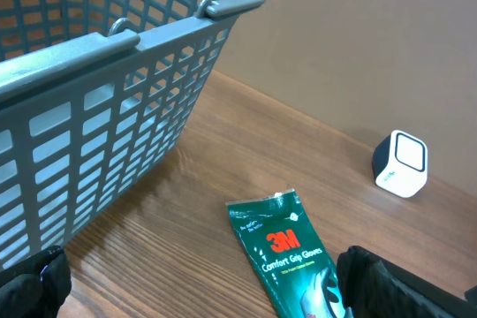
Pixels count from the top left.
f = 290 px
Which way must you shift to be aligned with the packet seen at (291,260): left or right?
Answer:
Right for the packet seen at (291,260).
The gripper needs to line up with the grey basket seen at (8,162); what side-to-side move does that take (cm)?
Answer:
10.5 centimetres to the left, roughly.
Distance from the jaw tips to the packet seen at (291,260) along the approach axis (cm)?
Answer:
The packet seen at (291,260) is 23.4 centimetres ahead.
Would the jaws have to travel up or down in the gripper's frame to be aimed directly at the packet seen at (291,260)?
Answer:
Move down.
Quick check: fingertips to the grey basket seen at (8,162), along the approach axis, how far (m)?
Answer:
0.064 metres in the pointing direction.
